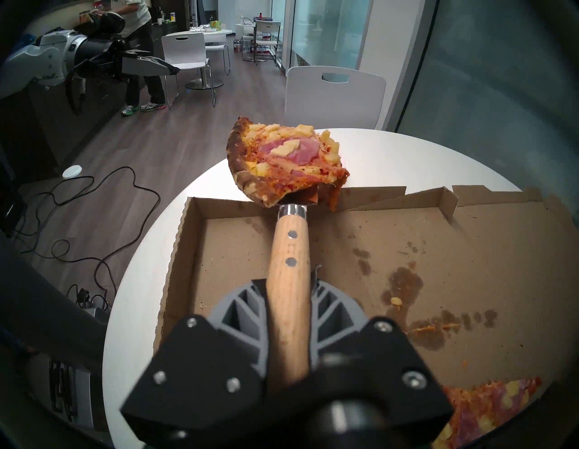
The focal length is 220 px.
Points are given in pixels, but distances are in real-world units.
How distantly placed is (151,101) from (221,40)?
1408 millimetres

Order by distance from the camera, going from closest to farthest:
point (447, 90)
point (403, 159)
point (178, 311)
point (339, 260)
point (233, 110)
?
point (178, 311), point (339, 260), point (403, 159), point (447, 90), point (233, 110)

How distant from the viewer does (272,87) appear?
3169 mm

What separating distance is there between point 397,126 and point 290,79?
65.0cm

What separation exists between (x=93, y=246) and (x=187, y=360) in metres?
1.507

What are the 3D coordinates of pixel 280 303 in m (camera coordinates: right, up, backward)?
(-0.002, -0.035, -0.091)

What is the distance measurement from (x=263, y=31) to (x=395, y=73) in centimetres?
414.9

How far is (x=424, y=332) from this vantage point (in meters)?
0.223

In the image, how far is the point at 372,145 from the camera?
0.519 m

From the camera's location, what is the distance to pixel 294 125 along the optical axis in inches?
39.75

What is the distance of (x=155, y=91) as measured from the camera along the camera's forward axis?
7.744 feet

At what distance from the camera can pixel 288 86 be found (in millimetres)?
884

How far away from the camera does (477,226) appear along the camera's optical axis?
0.347 meters

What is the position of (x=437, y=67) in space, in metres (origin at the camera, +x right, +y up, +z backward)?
(0.659, 0.665, -0.808)

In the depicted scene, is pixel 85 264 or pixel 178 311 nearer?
pixel 178 311

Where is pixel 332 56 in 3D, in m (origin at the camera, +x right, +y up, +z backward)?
(0.478, 1.697, -2.090)

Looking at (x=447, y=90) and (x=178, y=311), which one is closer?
(x=178, y=311)

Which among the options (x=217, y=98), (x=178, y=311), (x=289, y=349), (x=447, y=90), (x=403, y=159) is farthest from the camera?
(x=217, y=98)

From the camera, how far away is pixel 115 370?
17.5 cm

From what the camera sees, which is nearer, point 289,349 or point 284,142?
point 289,349

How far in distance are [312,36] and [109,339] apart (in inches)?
135.99

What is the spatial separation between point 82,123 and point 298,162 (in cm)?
267.8

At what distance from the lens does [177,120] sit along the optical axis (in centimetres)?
224.7
